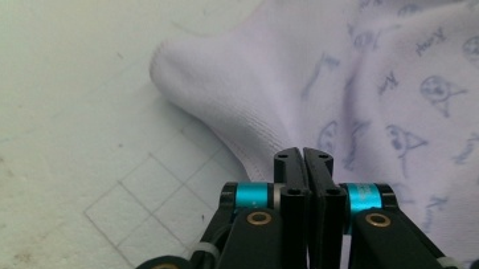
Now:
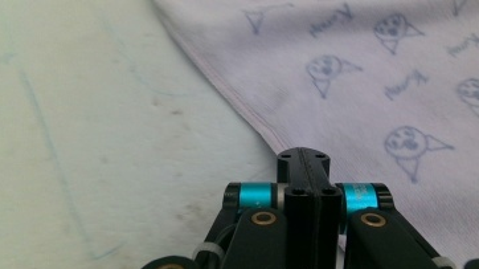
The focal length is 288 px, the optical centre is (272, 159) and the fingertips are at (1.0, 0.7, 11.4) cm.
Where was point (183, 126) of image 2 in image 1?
[6, 173]
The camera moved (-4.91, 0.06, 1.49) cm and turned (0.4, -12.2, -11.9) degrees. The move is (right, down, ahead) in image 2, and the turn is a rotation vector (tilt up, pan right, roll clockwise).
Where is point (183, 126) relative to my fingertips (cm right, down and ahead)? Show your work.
Same point in image 1: (6, 173)
Lens distortion: small
With the camera's turn undone = (6, 173) rotated by (-0.4, 12.2, 11.9) degrees = (104, 132)
Shift in x = 104 - 183 = -79 px
Pixels from centre = 104 - 272 = -168 px
Depth = (focal length * move right - pixels from centre * move ahead) / shift = (288 * (-4.91) - (-168) * 1.49) / (-79) = (-1414.08 - (-250.32)) / (-79) = -1163.76 / (-79) = 14.7 cm
Right of the camera = (x - centre x) * depth / focal length = (183 - 272) * 14.7 / 288 = -4.5 cm
Down from the camera = (y - centre y) * depth / focal length = (126 - 159) * 14.7 / 288 = -1.7 cm
From the fingertips = (right, down, depth) - fingertips = (-4.5, -1.7, 14.7) - (1.0, 0.7, 11.4) = (-5.5, -2.4, 3.3) cm
Would the fingertips close on that exact spot? no
